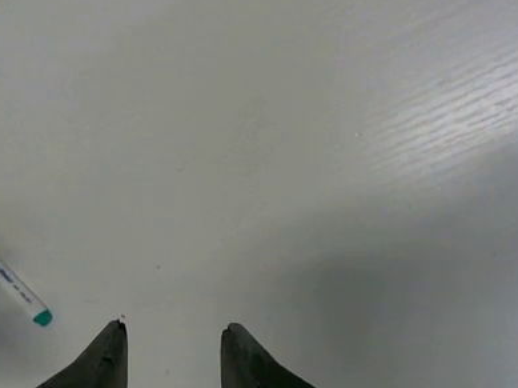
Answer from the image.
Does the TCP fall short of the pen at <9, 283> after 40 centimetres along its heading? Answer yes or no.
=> No.
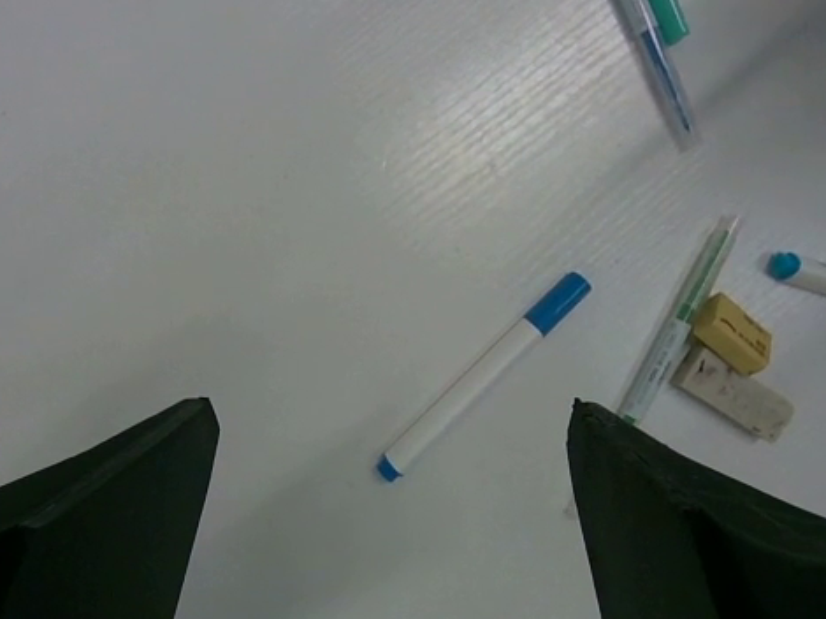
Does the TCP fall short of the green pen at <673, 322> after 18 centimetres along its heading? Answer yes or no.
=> No.
